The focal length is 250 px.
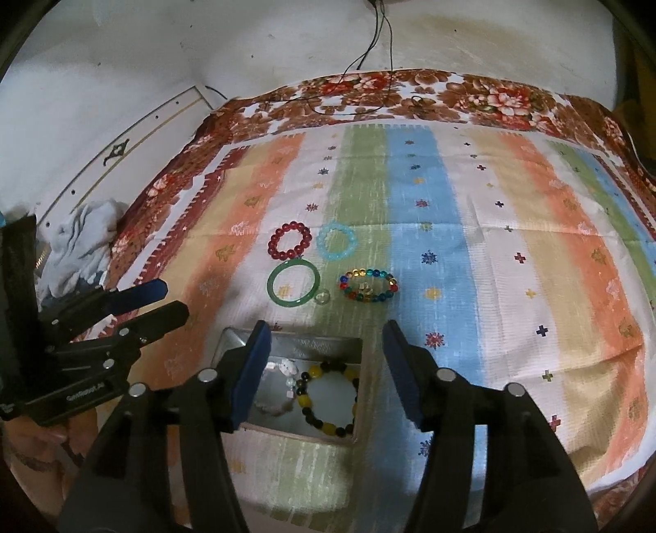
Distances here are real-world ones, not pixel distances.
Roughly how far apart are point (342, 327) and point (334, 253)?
0.381ft

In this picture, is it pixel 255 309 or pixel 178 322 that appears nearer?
pixel 178 322

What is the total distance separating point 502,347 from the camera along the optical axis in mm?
222

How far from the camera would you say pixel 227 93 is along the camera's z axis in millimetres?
997

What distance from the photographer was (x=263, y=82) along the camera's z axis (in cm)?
93.5

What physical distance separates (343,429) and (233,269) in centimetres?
28.4

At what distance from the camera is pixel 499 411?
0.057 metres

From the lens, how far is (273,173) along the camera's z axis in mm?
546

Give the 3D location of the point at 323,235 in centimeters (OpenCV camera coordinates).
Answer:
(-0.7, -4.6, 38.8)

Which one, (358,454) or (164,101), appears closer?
(358,454)

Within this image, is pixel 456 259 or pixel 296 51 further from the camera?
pixel 296 51

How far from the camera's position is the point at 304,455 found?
198 millimetres

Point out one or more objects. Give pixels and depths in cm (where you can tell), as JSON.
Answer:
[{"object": "pale bead bracelet", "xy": [279, 403]}, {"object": "square metal tin", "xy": [320, 349], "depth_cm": 23.5}, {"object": "red bead bracelet", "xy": [290, 240]}, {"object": "green bangle", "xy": [293, 282]}, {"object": "light blue bracelet", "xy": [336, 242]}, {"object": "floral blanket", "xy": [451, 94], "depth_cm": 65.4}]

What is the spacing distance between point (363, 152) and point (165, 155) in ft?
2.731

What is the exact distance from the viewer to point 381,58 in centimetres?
75.2

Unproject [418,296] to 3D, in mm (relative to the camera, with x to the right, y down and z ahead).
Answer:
(110, 37, 291)

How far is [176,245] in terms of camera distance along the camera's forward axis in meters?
0.462

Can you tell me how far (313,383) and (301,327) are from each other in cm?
7.3
